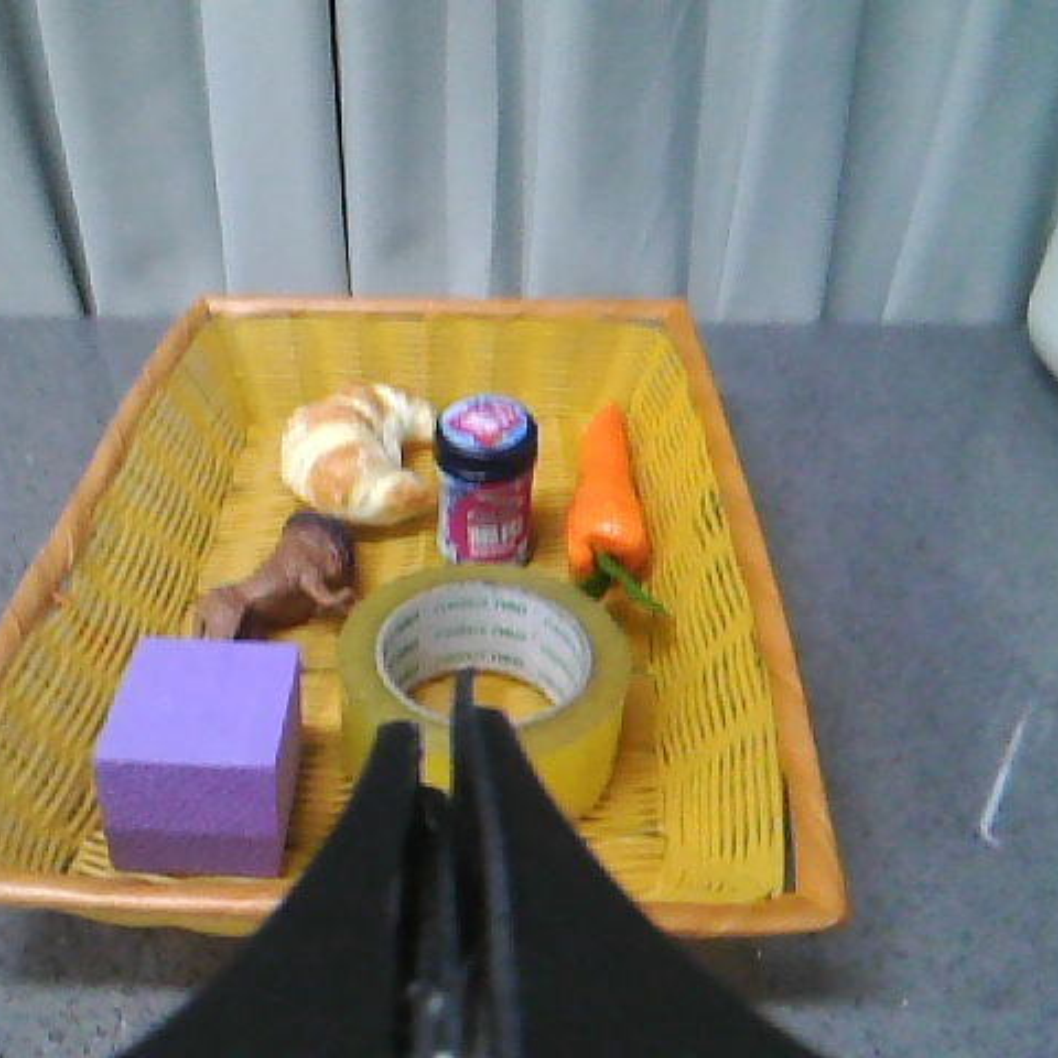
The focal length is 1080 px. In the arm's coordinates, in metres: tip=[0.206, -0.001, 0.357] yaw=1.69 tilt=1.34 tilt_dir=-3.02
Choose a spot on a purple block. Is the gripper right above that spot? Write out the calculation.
Purple block: at (201, 757)
Spot straight below the gripper: below the image
Gap right in the image ≈ -0.085 m
Gap up in the image ≈ 0.171 m
Image right, in the arm's axes = (cos(yaw), sin(yaw)) = (cos(1.69), sin(1.69)) = (-0.119, 0.993)
Image up, in the arm's axes = (-sin(yaw), cos(yaw)) = (-0.993, -0.119)
Move = gap right × image right + gap up × image up = -0.085 × (-0.119, 0.993) + 0.171 × (-0.993, -0.119) = (-0.160, -0.105) m
New position = tip + move = (0.206, -0.001) + (-0.160, -0.105) = (0.046, -0.106) m
Distance to move = √((-0.160)² + (-0.105)²) = 0.191 m
Lined up (within 0.02 m)? 0.191 ≥ 0.02, so no
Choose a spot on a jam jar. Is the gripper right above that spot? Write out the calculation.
Jam jar: at (488, 477)
Spot straight below the gripper: below the image
Gap right in the image ≈ 0.017 m
Gap up in the image ≈ 0.331 m
Image right, in the arm's axes = (cos(yaw), sin(yaw)) = (cos(1.69), sin(1.69)) = (-0.119, 0.993)
Image up, in the arm's axes = (-sin(yaw), cos(yaw)) = (-0.993, -0.119)
Move = gap right × image right + gap up × image up = 0.017 × (-0.119, 0.993) + 0.331 × (-0.993, -0.119) = (-0.331, -0.023) m
New position = tip + move = (0.206, -0.001) + (-0.331, -0.023) = (-0.125, -0.024) m
Distance to move = √((-0.331)² + (-0.023)²) = 0.332 m
Lined up (within 0.02 m)? 0.332 ≥ 0.02, so no
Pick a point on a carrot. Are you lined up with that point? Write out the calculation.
Carrot: at (607, 503)
Spot straight below the gripper: below the image
Gap right in the image ≈ 0.072 m
Gap up in the image ≈ 0.343 m
Image right, in the arm's axes = (cos(yaw), sin(yaw)) = (cos(1.69), sin(1.69)) = (-0.119, 0.993)
Image up, in the arm's axes = (-sin(yaw), cos(yaw)) = (-0.993, -0.119)
Move = gap right × image right + gap up × image up = 0.072 × (-0.119, 0.993) + 0.343 × (-0.993, -0.119) = (-0.349, 0.031) m
New position = tip + move = (0.206, -0.001) + (-0.349, 0.031) = (-0.143, 0.030) m
Distance to move = √((-0.349)² + 0.031²) = 0.350 m
Lined up (within 0.02 m)? 0.350 ≥ 0.02, so no
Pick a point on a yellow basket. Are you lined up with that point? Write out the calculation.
Yellow basket: at (730, 664)
Spot straight below the gripper: below the image
Gap right in the image ≈ 0.103 m
Gap up in the image ≈ 0.233 m
Image right, in the arm's axes = (cos(yaw), sin(yaw)) = (cos(1.69), sin(1.69)) = (-0.119, 0.993)
Image up, in the arm's axes = (-sin(yaw), cos(yaw)) = (-0.993, -0.119)
Move = gap right × image right + gap up × image up = 0.103 × (-0.119, 0.993) + 0.233 × (-0.993, -0.119) = (-0.244, 0.075) m
New position = tip + move = (0.206, -0.001) + (-0.244, 0.075) = (-0.038, 0.074) m
Distance to move = √((-0.244)² + 0.075²) = 0.255 m
Lined up (within 0.02 m)? 0.255 ≥ 0.02, so no
